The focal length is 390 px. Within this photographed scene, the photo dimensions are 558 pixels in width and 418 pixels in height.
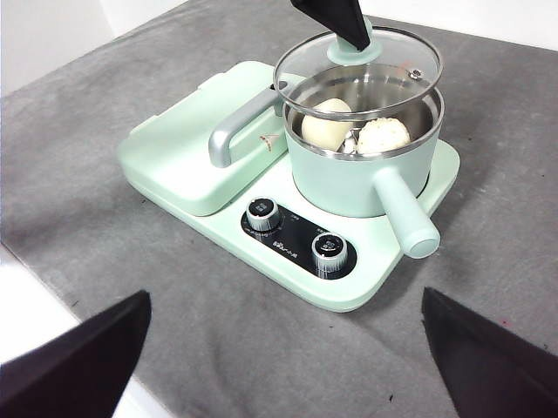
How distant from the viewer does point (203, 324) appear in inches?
16.04

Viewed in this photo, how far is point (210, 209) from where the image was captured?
1.394ft

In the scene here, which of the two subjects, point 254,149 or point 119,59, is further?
point 119,59

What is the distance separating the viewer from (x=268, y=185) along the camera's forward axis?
0.45 meters

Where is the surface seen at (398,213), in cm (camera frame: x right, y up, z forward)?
(9.2, -0.5, 32.4)

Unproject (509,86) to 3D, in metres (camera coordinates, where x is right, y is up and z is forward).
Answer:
(0.348, 0.189, 0.616)

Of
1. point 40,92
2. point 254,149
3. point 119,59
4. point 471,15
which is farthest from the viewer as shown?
point 119,59

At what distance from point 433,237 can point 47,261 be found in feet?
1.48

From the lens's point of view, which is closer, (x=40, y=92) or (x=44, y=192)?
(x=44, y=192)

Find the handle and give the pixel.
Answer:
(409,217)

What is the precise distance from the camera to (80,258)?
19.12 inches

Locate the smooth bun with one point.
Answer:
(324, 124)

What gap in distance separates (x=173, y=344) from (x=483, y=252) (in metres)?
0.34

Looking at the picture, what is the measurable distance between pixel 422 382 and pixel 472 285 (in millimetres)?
117

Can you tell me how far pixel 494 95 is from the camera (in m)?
0.61

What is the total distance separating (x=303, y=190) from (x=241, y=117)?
0.10 m

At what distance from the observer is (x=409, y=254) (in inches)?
12.25

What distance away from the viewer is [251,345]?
0.39 metres

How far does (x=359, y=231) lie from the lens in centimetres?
39.7
